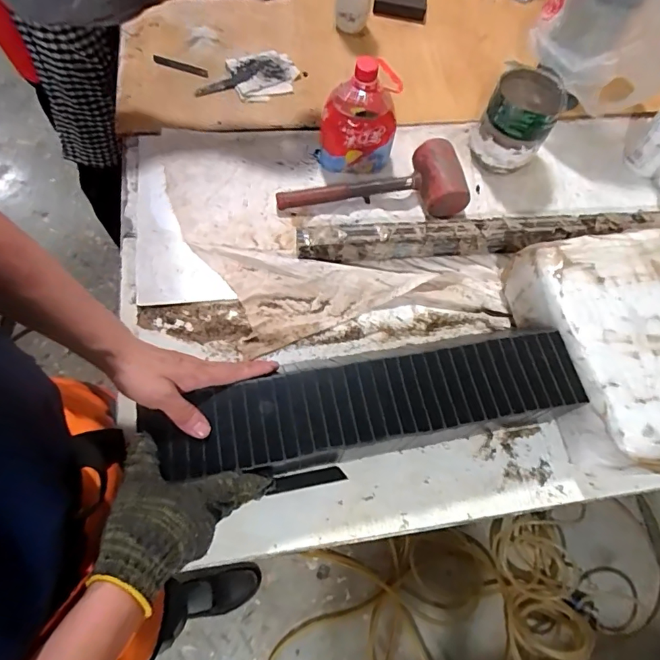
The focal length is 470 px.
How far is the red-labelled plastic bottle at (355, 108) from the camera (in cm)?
67.3
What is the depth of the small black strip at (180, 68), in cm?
77.5
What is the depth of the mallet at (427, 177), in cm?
67.7
